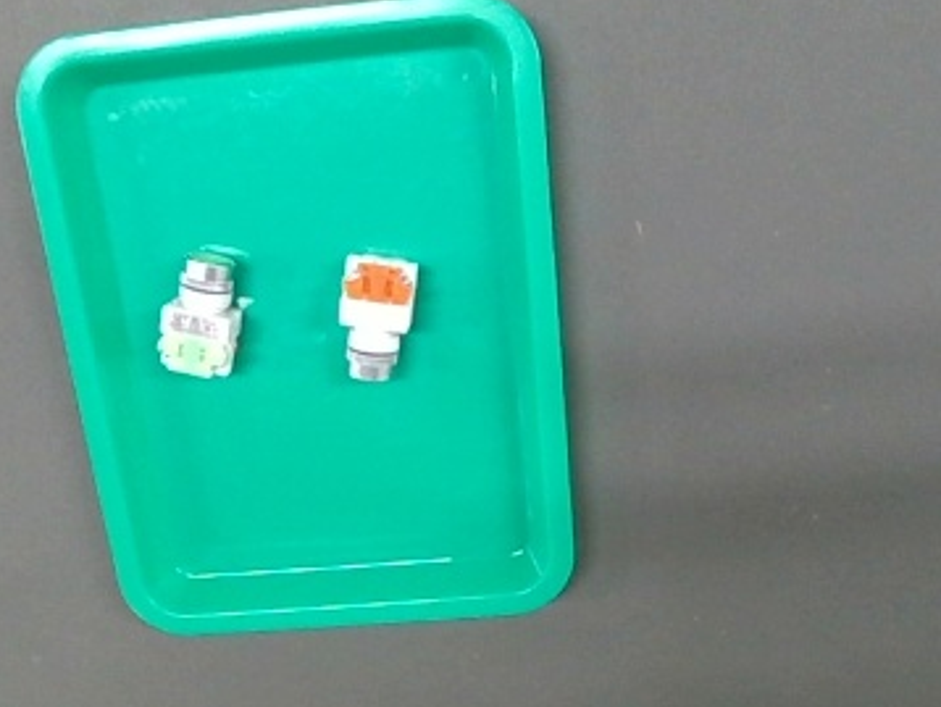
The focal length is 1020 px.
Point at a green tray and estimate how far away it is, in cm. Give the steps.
Pixel: (287, 495)
Opposite edges: (270, 13), (339, 621)
Size in pixels = √((339 − 270)² + (621 − 13)²) = 612 px
Real size ≈ 33.0 cm
Depth = focal length × real size / size in pixels = 1020 × 33.0 / 612 = 55.0 cm
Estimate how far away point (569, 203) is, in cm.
53.8
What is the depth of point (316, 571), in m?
0.610
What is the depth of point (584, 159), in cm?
53.1
